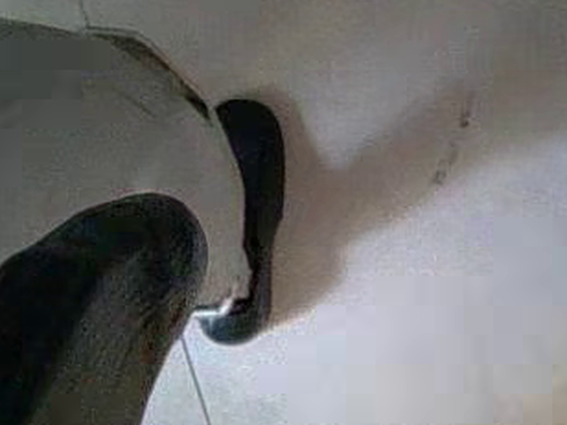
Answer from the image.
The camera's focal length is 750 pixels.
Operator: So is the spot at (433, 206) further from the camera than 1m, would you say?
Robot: No
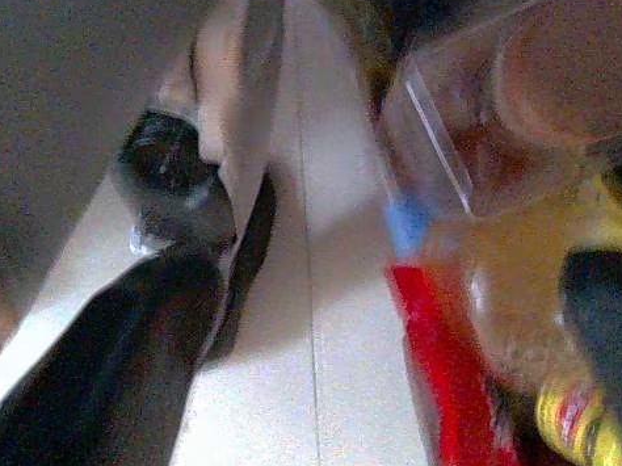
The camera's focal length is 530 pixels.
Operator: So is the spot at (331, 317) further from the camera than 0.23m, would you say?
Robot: Yes
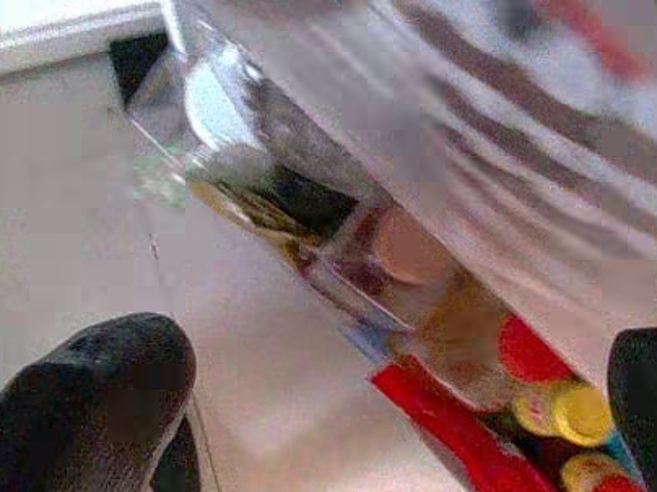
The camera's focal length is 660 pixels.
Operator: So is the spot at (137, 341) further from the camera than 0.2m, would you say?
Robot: No
